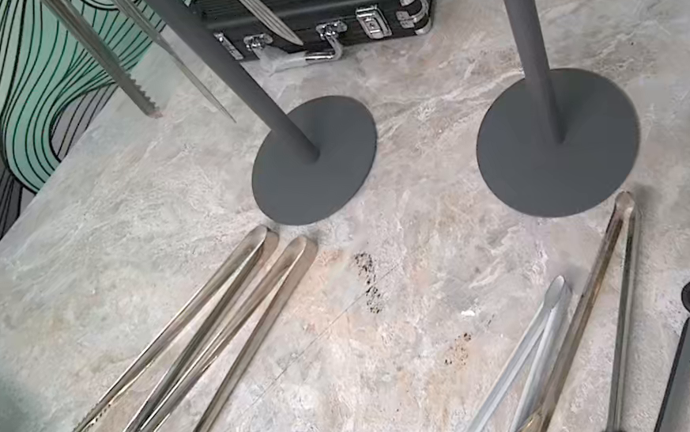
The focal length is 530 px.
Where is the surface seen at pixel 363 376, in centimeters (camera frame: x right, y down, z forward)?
(1.9, 11.6, 43.8)

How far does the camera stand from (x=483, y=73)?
509 mm

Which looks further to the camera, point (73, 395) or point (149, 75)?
point (149, 75)

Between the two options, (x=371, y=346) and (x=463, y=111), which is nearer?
(x=371, y=346)

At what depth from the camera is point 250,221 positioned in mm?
563

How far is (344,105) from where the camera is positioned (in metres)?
0.568

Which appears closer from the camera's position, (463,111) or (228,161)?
(463,111)

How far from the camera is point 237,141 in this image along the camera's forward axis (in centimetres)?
62.2

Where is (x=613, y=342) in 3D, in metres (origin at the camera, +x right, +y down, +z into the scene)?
(0.192, 0.084, 0.361)

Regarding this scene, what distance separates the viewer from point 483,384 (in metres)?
0.392

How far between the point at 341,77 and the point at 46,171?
45.1 cm

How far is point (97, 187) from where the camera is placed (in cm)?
69.1

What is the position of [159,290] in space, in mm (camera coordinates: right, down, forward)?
(-174, 64, 577)

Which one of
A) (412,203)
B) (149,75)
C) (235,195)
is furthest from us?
(149,75)

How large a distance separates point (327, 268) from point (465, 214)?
0.132m

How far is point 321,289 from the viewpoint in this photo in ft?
1.597

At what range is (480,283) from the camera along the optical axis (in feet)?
1.383

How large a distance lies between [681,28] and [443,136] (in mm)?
241

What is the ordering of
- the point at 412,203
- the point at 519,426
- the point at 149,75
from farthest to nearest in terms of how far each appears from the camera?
the point at 149,75, the point at 412,203, the point at 519,426

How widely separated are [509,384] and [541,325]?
4.5cm

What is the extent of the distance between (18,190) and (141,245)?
10.95 inches

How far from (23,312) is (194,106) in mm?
270

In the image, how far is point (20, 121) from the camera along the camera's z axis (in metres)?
0.761
